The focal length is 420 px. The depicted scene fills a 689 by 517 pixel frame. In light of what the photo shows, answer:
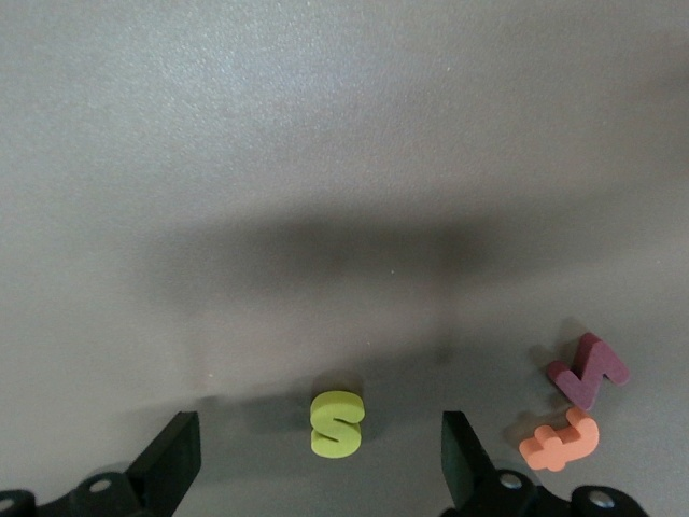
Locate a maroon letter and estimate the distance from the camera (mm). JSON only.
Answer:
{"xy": [586, 372], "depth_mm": 161}

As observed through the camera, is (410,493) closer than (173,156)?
No

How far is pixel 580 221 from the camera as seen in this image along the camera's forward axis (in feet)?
0.499

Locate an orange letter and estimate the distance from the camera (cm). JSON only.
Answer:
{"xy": [560, 442], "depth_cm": 16.7}

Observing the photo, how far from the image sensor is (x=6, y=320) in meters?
0.147

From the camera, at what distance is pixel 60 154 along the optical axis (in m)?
0.135

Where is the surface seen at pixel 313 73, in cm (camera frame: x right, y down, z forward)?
(-1.1, -6.1, 13.4)

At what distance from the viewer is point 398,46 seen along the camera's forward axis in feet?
0.438

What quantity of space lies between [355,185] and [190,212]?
0.188 ft

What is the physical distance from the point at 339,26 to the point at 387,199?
57mm

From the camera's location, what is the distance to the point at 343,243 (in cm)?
14.8

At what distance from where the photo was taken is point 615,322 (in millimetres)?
163

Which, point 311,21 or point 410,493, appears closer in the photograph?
point 311,21

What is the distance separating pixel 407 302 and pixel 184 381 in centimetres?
8.9

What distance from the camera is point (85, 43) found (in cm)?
12.8

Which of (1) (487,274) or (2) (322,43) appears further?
(1) (487,274)

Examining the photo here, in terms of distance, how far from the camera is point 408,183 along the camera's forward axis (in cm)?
14.5

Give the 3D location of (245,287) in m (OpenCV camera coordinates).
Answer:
(-0.037, 0.009, 0.150)

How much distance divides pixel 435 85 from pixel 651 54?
0.074 meters
